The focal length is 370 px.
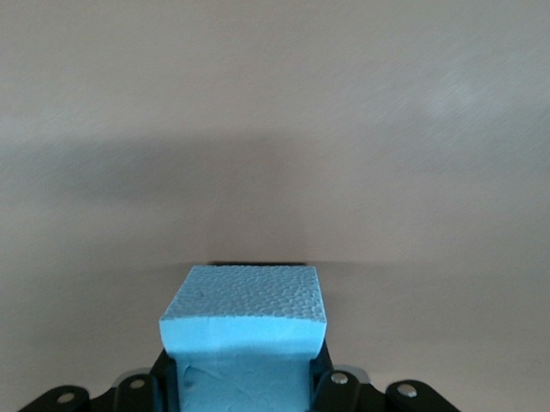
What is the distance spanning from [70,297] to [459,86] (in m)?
0.22

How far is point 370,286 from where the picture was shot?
19.0cm

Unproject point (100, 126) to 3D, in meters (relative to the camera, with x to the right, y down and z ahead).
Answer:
(-0.085, -0.039, 0.180)

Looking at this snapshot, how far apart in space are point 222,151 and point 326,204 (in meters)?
0.06

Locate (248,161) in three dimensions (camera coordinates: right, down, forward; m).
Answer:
(-0.013, -0.022, 0.181)

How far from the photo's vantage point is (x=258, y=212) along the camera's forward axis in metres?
0.18

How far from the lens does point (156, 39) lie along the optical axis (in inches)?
6.77

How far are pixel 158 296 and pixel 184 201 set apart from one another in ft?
0.18

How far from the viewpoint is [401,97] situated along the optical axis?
0.567 ft

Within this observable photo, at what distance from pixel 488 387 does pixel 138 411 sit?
0.19 meters

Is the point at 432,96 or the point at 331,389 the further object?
the point at 432,96

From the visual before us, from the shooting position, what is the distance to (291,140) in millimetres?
178

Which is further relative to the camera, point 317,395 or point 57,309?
point 57,309

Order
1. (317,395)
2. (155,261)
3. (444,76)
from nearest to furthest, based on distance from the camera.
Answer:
(317,395) < (444,76) < (155,261)

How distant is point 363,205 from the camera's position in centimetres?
18.3

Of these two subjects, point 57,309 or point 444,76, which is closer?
point 444,76

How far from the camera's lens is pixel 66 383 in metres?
0.21

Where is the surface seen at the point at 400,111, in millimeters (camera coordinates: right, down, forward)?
(59, -44, 174)

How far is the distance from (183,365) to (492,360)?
0.540 feet

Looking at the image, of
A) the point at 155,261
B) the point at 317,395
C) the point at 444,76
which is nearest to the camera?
the point at 317,395

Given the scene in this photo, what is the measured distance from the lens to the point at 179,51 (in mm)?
173

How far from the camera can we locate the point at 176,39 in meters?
0.17

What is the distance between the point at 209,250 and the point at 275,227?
1.42 inches
